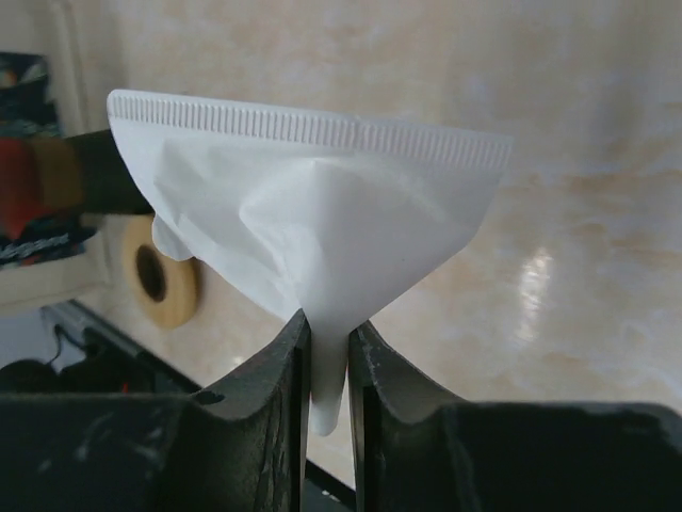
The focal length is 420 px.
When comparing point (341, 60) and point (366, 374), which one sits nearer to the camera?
point (366, 374)

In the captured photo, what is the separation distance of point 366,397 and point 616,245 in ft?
0.56

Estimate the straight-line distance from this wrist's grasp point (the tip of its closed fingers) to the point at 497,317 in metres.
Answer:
0.12

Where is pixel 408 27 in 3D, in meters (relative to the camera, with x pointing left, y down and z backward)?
(-0.037, -0.127, -0.227)

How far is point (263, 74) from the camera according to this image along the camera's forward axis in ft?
0.98

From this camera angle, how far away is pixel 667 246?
0.586 ft

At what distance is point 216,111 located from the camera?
11.3cm

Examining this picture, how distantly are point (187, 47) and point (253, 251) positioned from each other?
0.960 ft

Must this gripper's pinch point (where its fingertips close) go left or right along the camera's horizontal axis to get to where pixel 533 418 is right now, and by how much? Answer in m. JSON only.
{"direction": "right", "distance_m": 0.019}

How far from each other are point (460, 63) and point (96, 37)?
1.344ft

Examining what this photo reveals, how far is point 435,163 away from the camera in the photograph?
11.0 centimetres

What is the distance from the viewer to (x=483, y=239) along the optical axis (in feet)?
0.75

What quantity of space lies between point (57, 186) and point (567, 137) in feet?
1.22

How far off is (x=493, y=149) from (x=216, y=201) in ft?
0.27

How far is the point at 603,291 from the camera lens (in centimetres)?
19.8

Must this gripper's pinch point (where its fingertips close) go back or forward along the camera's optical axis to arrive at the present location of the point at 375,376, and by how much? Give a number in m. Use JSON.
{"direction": "back", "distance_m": 0.063}

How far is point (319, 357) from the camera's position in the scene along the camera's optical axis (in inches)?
5.11

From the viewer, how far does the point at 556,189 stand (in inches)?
7.89

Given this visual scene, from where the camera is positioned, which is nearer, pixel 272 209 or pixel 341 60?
pixel 272 209

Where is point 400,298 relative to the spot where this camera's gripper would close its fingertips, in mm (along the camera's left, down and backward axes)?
(-42, 5, -124)

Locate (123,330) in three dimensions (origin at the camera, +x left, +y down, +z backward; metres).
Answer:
(0.298, 0.097, -0.568)

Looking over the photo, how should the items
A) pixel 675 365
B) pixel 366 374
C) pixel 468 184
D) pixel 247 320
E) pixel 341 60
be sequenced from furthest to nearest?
pixel 247 320 > pixel 341 60 > pixel 675 365 > pixel 468 184 > pixel 366 374

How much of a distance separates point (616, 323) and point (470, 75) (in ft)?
0.47

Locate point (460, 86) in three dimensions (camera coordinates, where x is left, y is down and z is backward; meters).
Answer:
(-0.063, -0.090, -0.217)

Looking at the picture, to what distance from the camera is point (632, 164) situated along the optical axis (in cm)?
18.0

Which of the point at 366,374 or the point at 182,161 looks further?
the point at 182,161

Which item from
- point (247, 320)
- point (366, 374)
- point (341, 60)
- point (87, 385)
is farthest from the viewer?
point (87, 385)
